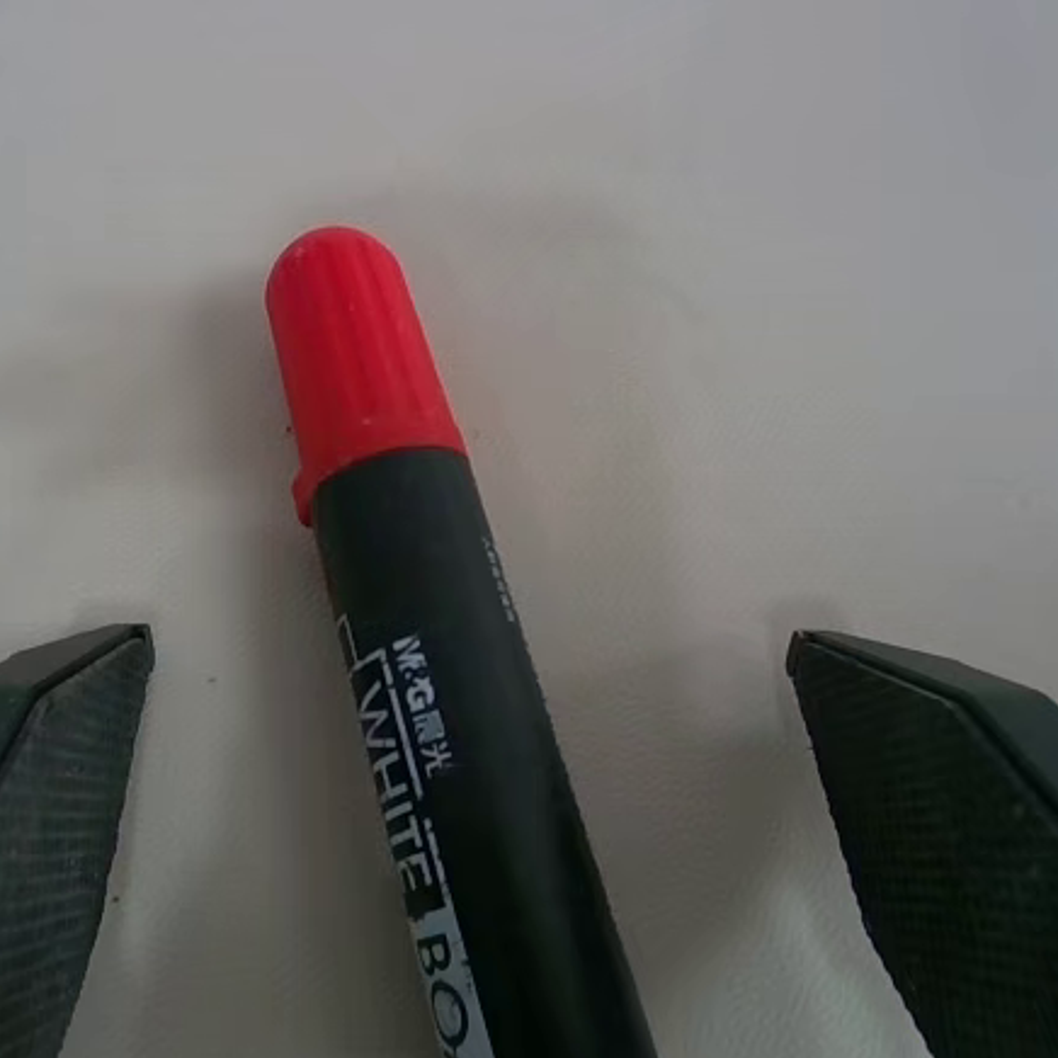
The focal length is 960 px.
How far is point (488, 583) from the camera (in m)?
0.092
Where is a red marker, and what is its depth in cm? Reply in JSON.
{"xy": [542, 1025], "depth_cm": 7.7}
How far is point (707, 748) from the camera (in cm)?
10.0
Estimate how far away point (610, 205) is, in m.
0.124
